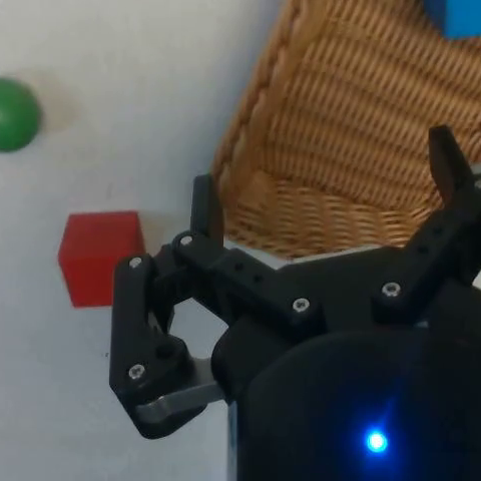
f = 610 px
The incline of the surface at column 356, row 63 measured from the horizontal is 3°.
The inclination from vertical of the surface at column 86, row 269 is 88°.
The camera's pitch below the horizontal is 52°.
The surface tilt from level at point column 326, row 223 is 70°.
